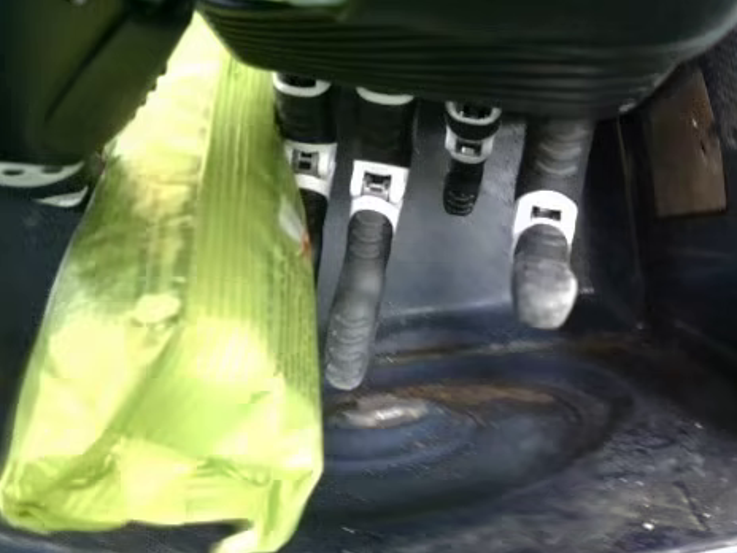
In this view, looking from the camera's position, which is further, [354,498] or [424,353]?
[424,353]

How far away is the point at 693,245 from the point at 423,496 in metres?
0.169

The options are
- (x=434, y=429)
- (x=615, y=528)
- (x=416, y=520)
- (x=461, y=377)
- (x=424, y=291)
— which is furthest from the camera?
(x=424, y=291)

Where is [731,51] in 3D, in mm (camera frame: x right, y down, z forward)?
(120, -73, 159)

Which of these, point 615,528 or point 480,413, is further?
point 480,413

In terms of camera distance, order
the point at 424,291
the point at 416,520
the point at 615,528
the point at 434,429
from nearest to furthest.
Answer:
the point at 615,528, the point at 416,520, the point at 434,429, the point at 424,291

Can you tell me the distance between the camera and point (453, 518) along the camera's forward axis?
157 millimetres

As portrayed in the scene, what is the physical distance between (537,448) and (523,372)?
5.27 inches

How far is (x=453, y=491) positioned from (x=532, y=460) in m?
0.035

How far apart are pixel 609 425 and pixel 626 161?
8.72 inches

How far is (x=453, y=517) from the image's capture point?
158 millimetres

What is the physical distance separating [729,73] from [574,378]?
17.7cm

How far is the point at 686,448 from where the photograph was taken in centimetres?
16.6

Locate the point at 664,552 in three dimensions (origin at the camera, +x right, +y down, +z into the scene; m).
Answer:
(0.066, 0.065, 0.114)

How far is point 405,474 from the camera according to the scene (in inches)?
8.14

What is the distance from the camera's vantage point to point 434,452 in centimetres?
22.9

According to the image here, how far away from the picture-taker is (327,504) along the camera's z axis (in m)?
0.183

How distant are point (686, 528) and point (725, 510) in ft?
0.041

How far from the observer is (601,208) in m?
0.378

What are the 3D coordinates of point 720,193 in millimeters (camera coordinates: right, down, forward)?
(137, -30, 198)

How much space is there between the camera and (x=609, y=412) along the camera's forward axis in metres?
0.224

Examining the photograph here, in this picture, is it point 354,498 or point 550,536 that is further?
point 354,498

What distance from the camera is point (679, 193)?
0.831 feet
